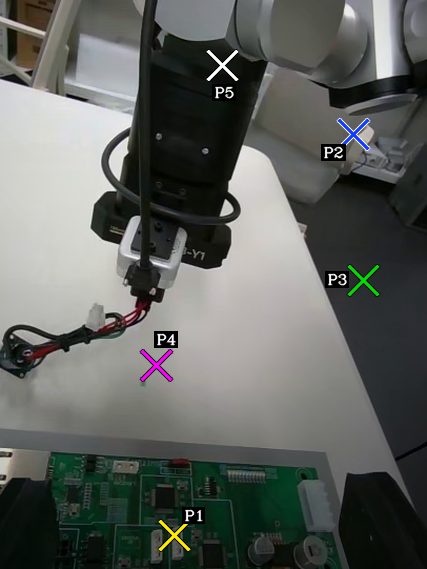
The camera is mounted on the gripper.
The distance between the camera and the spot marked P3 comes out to 2.396 m.
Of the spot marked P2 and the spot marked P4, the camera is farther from the spot marked P2.
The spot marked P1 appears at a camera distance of 0.179 m.
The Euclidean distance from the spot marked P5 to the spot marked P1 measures 0.276 m.
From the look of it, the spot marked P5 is 0.276 m from the camera.
